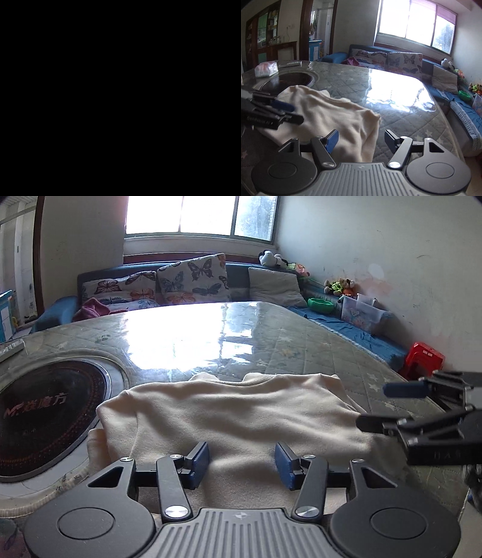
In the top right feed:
<question>Is the remote seen at (x=290, y=64) or the tissue pack seen at (x=266, y=70) the nearer one?</question>
<answer>Pretty sure it's the tissue pack.</answer>
<question>From the camera, how far is pixel (x=367, y=22)? A rough figure will do.</question>
<answer>Estimated at 171 cm.</answer>
<question>What distance is pixel (x=351, y=24) from the camera at? A rough figure will do.</question>
<answer>177 cm, roughly.</answer>
<question>Measure how far the tissue pack seen at (x=266, y=70) and pixel (x=450, y=73) are from each other. A rough figure will do.</question>
<answer>Roughly 244 cm.</answer>
<question>Find the difference in distance from the camera, pixel (x=439, y=47) versus pixel (x=386, y=54). A rough figure will do.</question>
<answer>Pixel (x=439, y=47) is farther by 43 cm.</answer>
